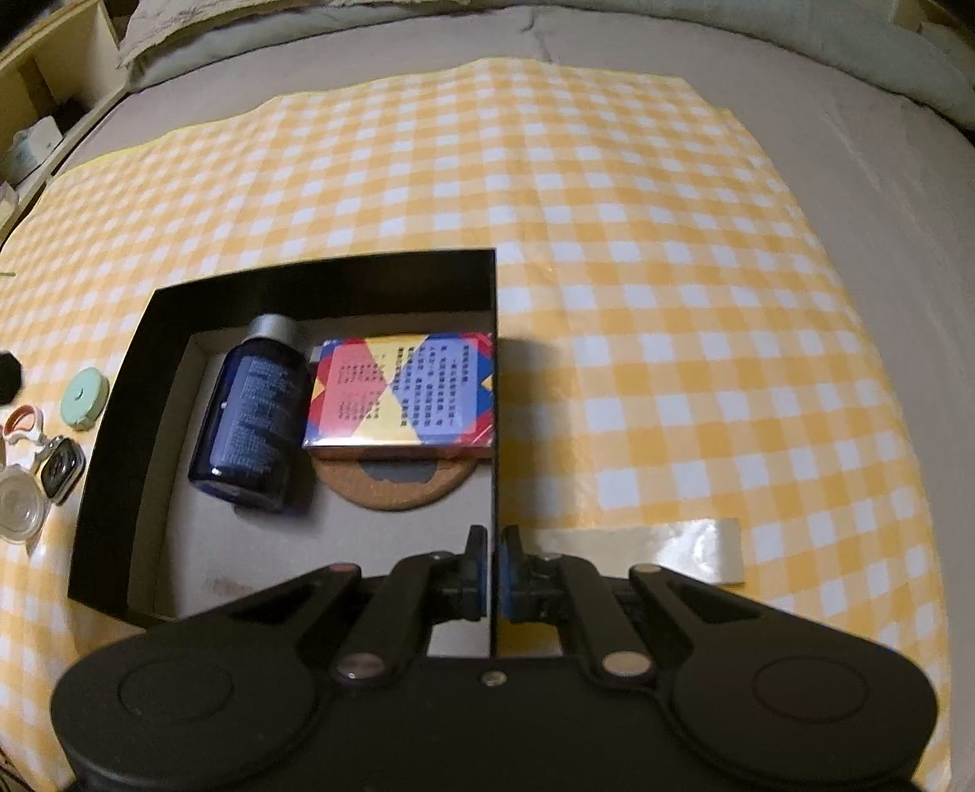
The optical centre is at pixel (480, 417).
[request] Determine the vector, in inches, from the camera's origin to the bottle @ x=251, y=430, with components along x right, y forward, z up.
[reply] (-4.3, 7.2, -0.1)
